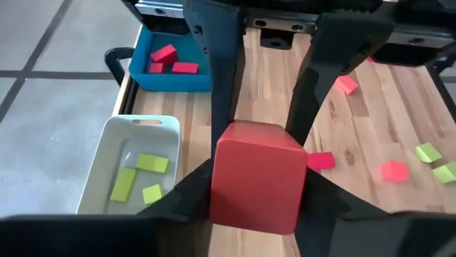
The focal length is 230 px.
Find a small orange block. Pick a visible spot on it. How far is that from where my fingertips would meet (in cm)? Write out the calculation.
Where the fingertips would meet: at (251, 171), depth ≈ 11.0 cm
Small orange block: at (395, 172), depth ≈ 42.2 cm
Ahead = object depth − fingertip depth = 42.2 − 11.0 = 31.2 cm
Right of the fingertips ≈ 29.5 cm
Down from the fingertips ≈ 5.8 cm
Distance = √(ahead² + right² + down²) = √(31.2² + 29.5² + 5.8²) = 43.3 cm
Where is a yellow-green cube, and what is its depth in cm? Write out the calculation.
Pixel: (121, 192)
Edges: (118, 201), (129, 168)
Size in the image = √((129 − 118)² + (201 − 168)²) = 35 px
True size ≈ 6.1 cm
Depth = focal length × true size ÷ size in the image = 230 × 6.1 ÷ 35 = 40.1 cm
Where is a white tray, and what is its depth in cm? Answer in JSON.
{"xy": [132, 138], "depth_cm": 48.0}
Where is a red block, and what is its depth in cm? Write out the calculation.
Pixel: (260, 161)
Edges: (214, 170), (303, 183)
Size in the image = √((303 − 214)² + (183 − 170)²) = 90 px
True size ≈ 3.0 cm
Depth = focal length × true size ÷ size in the image = 230 × 3.0 ÷ 90 = 7.7 cm
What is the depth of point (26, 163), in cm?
137.3
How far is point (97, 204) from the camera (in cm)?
39.3
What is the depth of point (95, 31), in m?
1.953
